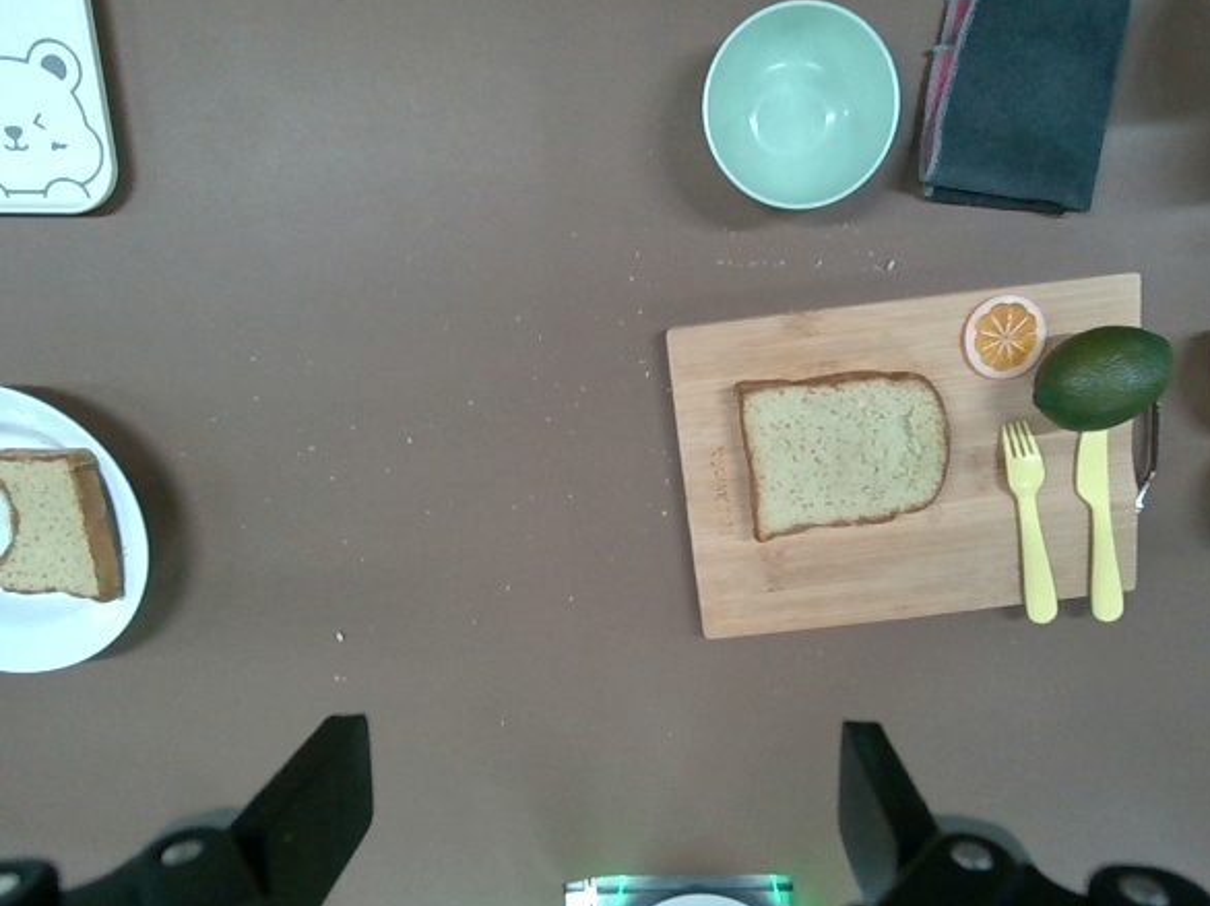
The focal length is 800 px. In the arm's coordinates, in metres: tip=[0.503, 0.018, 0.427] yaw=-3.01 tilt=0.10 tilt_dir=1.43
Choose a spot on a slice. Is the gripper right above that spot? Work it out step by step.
Slice: pixel (841, 446)
Where the gripper would land: (660, 405)
Error right in the picture: about 0.129 m
Error up in the picture: about -0.027 m
Picture right, in the arm's axes = (cos(yaw), sin(yaw)) = (cos(-3.01), sin(-3.01)) = (-0.991, -0.131)
Picture up, in the arm's axes = (-sin(yaw), cos(yaw)) = (0.131, -0.991)
Move = error right * picture right + error up * picture up = 0.129 * (-0.991, -0.131) + (-0.027) * (0.131, -0.991) = (-0.131, 0.010) m
Target = tip + move = (0.503, 0.018) + (-0.131, 0.010) = (0.372, 0.028) m
Distance to move = sqrt((-0.131)^2 + 0.010^2) = 0.131 m
Lined up (within 0.02 m)? 0.131 >= 0.02, so no
